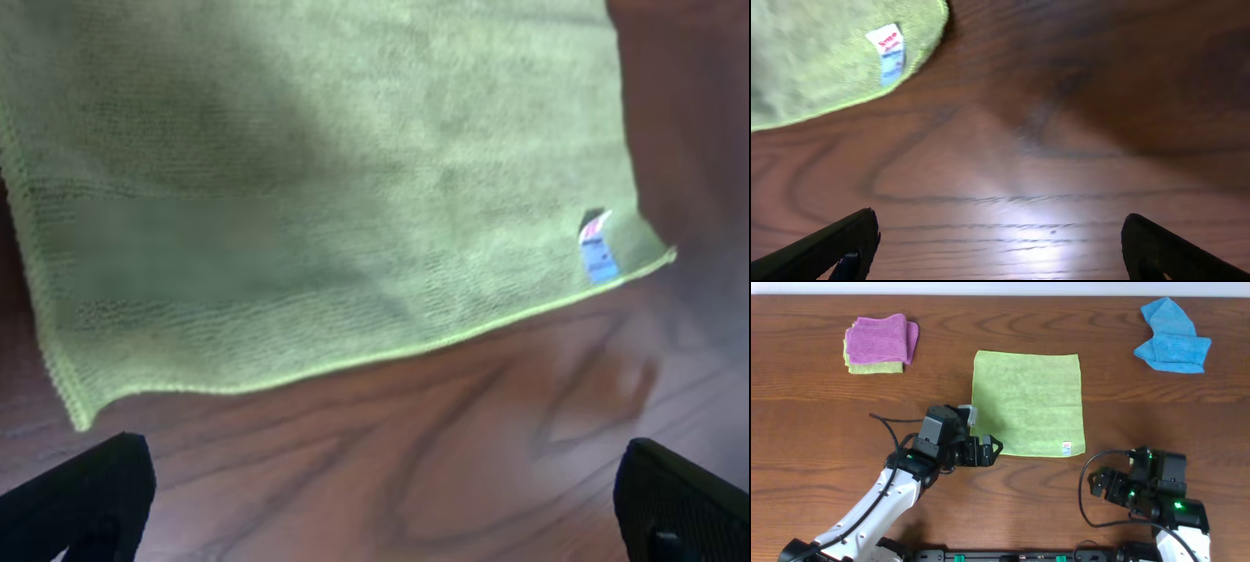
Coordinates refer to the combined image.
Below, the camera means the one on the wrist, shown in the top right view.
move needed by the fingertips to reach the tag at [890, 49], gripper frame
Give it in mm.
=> Left: 74 mm, then up: 55 mm, then forward: 108 mm
